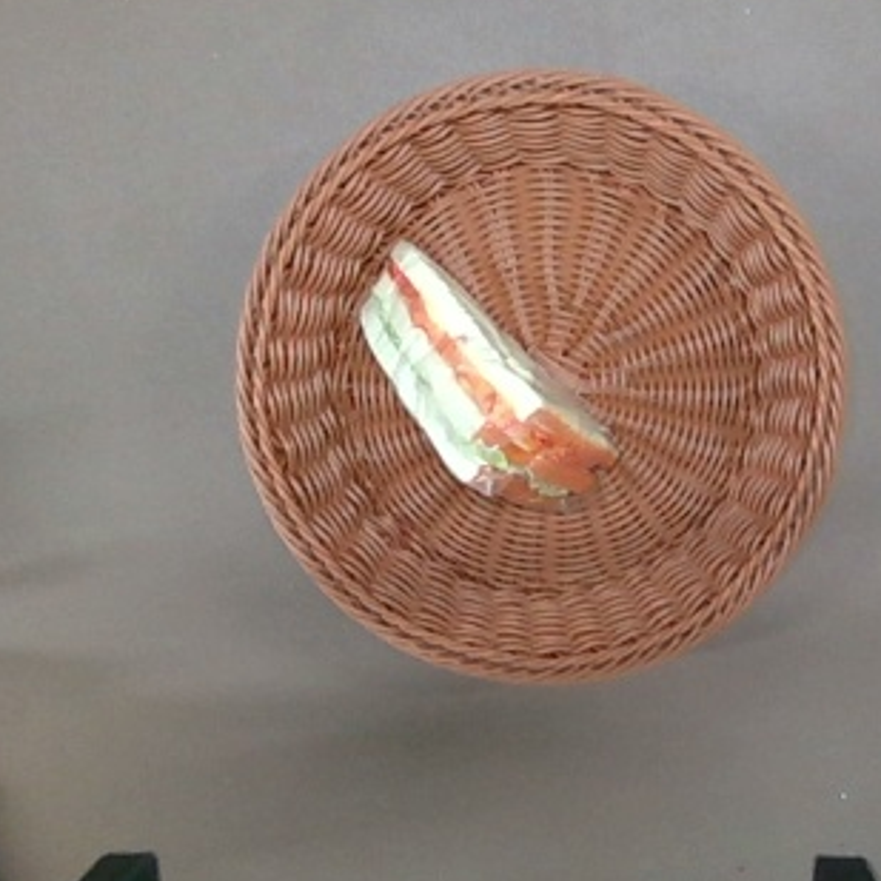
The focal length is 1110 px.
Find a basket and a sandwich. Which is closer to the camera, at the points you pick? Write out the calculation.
Basket: pixel (756, 537), depth ≈ 55.7 cm
Sandwich: pixel (480, 377), depth ≈ 47.7 cm
Depths: 47.7 < 55.7
Closer to the camera: sandwich
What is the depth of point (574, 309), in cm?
56.9
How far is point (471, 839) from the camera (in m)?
0.64
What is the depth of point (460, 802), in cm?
63.7
